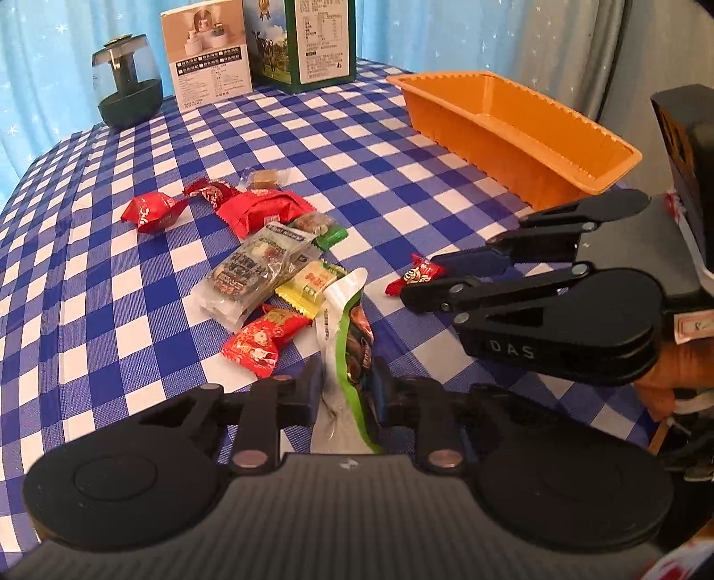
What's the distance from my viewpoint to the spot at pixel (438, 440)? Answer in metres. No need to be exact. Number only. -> 0.07
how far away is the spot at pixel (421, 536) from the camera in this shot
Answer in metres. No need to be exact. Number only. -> 0.04
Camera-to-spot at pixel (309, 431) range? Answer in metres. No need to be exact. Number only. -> 0.15
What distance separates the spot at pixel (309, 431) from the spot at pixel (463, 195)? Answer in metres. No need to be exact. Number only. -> 0.24
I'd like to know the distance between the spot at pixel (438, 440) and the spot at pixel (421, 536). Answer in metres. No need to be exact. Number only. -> 0.03
